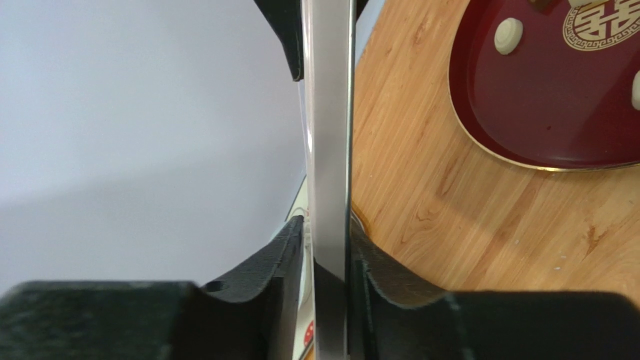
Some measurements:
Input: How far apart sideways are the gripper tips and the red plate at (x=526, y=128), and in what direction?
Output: 20.0 cm right
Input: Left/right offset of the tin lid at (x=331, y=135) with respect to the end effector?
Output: 0.3 cm right
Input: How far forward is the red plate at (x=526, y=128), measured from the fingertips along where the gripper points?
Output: 16.8 cm
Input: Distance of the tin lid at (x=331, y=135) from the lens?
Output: 8.4 cm
